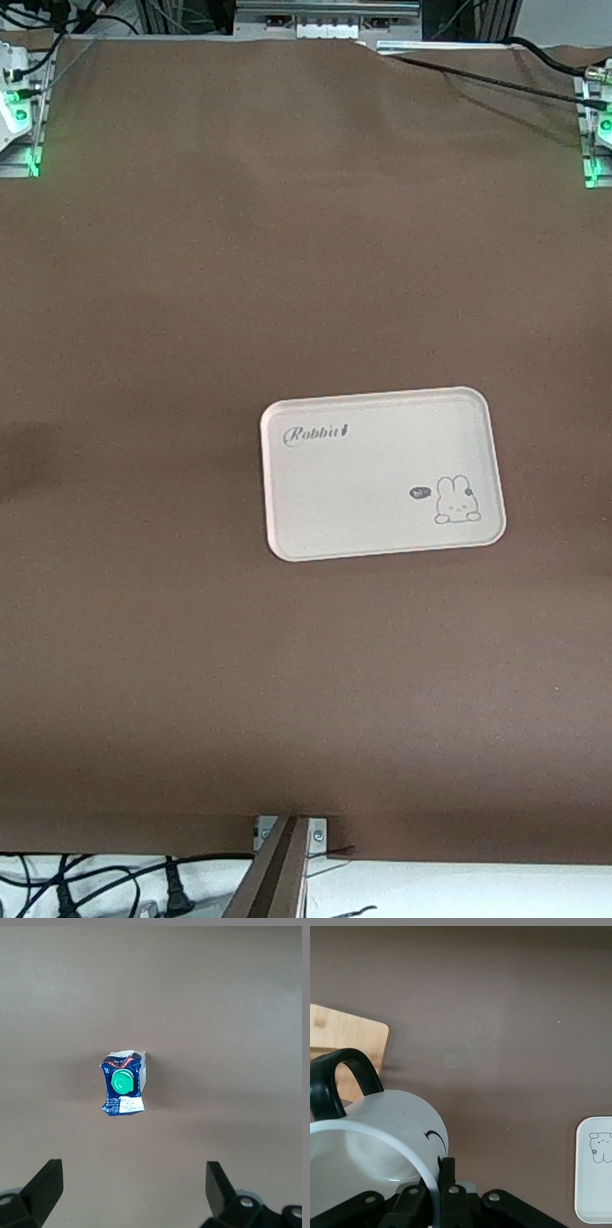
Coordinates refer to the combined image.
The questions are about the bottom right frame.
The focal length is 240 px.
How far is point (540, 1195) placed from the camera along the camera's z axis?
0.490 metres

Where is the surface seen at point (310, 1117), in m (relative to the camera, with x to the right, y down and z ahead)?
(-0.298, 0.081, 0.473)

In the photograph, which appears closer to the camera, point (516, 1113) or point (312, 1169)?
point (312, 1169)

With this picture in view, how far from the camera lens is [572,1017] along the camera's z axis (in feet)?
1.518

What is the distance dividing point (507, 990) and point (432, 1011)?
14.4 cm

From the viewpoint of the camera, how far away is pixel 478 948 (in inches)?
17.75

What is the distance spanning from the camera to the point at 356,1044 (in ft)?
1.486

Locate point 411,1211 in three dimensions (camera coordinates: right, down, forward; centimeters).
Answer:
(-2.0, 5.4, 9.6)

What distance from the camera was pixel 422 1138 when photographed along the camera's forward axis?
136 millimetres

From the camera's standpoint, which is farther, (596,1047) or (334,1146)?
(596,1047)

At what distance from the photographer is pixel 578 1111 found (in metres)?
0.478

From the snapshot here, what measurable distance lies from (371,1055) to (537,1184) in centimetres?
41.4

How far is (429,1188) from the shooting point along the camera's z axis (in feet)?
0.412

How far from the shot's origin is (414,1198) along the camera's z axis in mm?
110

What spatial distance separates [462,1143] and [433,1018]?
248 millimetres

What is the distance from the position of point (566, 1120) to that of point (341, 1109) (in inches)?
17.75

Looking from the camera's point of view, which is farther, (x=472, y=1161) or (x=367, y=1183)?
(x=472, y=1161)

